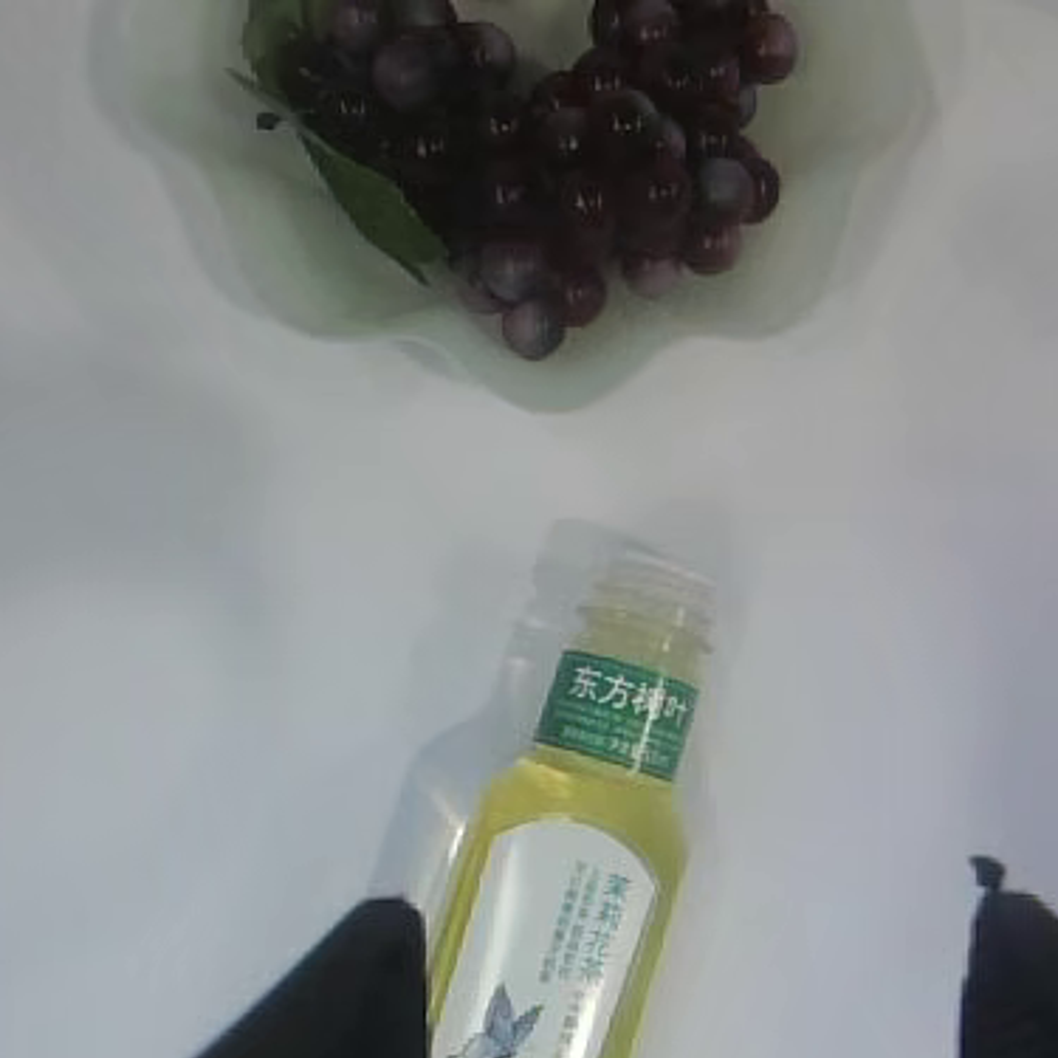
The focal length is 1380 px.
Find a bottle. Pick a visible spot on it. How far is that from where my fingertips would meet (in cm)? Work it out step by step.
Where the fingertips would meet: pixel (698, 996), depth ≈ 12.0 cm
Bottle: pixel (557, 1045), depth ≈ 34.8 cm
Ahead = object depth − fingertip depth = 34.8 − 12.0 = 22.8 cm
Right of the fingertips ≈ -3.1 cm
Down from the fingertips ≈ 7.2 cm
Total distance = √(ahead² + right² + down²) = √(22.8² + (-3.1)² + 7.2²) = 24.1 cm
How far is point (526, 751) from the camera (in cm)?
41.4
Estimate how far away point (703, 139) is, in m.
0.382
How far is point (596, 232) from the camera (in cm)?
37.4
